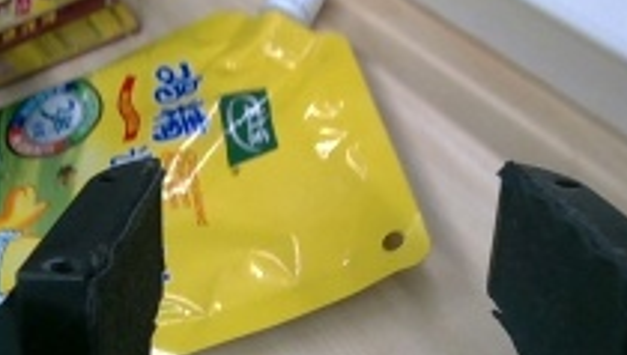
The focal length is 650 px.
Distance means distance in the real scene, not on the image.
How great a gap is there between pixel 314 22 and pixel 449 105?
0.239 feet

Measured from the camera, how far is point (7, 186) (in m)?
0.242

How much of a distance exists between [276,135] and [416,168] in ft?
0.163

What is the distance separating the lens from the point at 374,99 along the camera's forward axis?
244 millimetres

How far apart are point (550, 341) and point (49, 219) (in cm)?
18.9

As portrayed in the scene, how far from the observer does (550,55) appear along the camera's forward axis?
20.1 cm

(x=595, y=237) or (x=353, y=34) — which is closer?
(x=595, y=237)

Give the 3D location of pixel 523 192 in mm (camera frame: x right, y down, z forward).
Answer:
(29, 2, 92)

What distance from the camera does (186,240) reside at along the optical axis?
0.214 m

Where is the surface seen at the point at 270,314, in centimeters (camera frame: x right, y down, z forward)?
(-1.3, 4.1, 19.5)

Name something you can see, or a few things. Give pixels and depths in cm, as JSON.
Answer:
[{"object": "small red-and-yellow packet", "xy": [25, 13], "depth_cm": 29.4}]

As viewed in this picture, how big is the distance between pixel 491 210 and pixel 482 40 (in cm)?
6.4

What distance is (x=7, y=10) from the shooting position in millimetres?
300

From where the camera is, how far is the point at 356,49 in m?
0.259

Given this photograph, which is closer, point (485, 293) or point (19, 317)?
point (19, 317)

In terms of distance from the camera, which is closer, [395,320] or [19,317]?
[19,317]

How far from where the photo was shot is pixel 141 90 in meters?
0.263

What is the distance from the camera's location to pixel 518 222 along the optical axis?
94 millimetres
